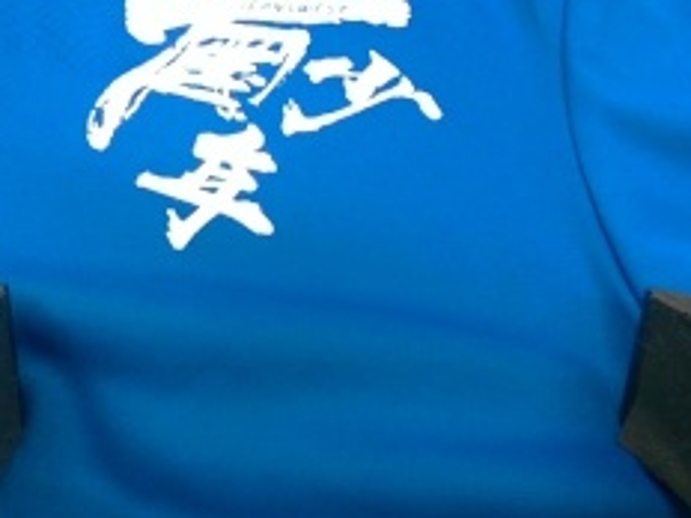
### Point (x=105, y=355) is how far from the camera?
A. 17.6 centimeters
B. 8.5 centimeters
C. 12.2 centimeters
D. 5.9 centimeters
B.

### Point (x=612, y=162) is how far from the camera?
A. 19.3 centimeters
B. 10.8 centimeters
B.

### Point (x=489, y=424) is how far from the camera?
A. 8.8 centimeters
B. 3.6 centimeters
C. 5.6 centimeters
A.

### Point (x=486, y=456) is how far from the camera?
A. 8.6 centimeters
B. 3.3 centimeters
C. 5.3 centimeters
A.

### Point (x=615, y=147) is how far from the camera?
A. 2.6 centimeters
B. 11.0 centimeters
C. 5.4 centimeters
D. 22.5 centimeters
B.

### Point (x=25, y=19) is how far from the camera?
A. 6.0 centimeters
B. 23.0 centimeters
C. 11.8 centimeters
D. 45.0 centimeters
C.

